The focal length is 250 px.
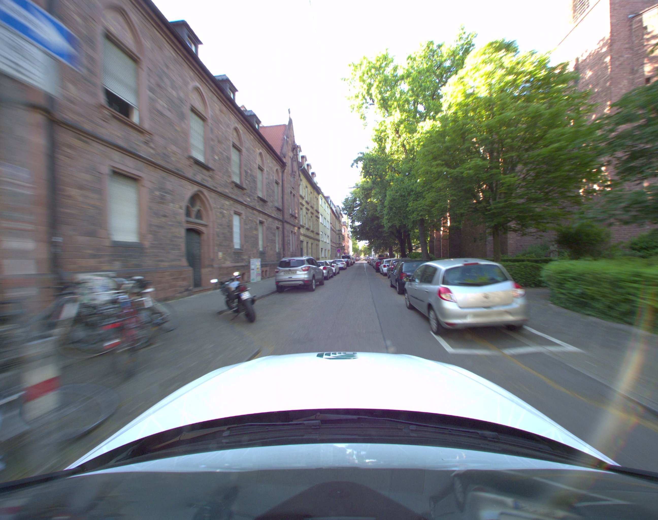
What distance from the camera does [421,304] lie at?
588cm

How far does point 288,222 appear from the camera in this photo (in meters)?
21.6

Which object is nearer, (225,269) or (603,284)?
(603,284)

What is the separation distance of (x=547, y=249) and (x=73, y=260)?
29.2 meters

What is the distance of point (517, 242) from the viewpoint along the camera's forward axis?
71.5 ft

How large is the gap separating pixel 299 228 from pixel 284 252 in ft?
18.2

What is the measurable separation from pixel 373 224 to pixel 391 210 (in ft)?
48.3

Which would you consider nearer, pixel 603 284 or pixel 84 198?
pixel 603 284

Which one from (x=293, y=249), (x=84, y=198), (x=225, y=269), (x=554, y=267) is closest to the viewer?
(x=84, y=198)

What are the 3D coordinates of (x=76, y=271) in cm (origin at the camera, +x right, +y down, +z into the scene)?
(-616, 30, 591)

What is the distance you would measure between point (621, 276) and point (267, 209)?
17085mm

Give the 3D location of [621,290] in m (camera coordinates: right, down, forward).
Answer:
(5.64, 0.61, 4.82)

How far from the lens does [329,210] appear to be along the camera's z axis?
49108 millimetres

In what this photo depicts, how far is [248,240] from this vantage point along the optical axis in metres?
14.8

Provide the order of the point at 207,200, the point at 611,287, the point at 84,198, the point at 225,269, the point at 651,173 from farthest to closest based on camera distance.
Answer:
the point at 225,269
the point at 207,200
the point at 651,173
the point at 84,198
the point at 611,287

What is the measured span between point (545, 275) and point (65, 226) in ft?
41.9

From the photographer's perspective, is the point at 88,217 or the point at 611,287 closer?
the point at 611,287

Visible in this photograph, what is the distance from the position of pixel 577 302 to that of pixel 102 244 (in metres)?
12.1

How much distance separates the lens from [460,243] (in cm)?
3271

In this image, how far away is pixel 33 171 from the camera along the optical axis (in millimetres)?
1833

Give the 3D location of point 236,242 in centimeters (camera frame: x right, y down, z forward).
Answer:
(-543, -89, 1382)

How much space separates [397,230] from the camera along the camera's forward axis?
3703cm

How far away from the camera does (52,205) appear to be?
541 centimetres
